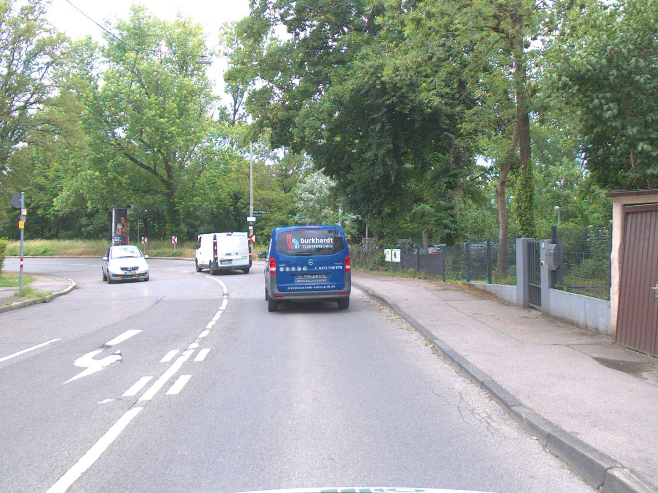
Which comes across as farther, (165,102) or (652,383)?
(165,102)

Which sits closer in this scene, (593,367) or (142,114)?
(593,367)

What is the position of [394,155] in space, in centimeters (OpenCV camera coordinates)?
(258, -342, 2611)

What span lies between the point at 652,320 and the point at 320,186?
4035 centimetres

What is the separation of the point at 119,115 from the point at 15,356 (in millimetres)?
40922

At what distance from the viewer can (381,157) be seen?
84.8 feet

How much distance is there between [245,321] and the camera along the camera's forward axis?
42.7 feet

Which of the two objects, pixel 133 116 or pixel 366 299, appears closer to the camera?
pixel 366 299

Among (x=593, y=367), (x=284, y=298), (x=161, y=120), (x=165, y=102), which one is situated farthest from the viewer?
(x=165, y=102)

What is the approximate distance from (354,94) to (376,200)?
16.5 feet

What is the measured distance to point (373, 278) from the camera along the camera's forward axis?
22381 mm

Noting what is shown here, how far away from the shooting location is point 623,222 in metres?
9.57

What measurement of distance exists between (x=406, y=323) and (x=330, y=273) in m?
2.46

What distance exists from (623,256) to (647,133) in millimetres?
2898

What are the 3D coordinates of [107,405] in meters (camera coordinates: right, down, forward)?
(-2.13, 1.45, 6.41)

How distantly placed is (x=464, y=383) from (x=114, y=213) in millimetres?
52739

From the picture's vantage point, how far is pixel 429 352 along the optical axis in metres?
9.21

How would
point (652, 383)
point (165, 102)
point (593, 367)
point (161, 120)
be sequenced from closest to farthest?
point (652, 383), point (593, 367), point (161, 120), point (165, 102)

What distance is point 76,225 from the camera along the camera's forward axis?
73077mm

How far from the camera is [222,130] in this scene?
5528cm

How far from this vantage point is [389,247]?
27395 mm

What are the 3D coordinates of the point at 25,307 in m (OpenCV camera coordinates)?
(-8.13, 1.57, 17.93)

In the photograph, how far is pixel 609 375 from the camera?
23.9 ft
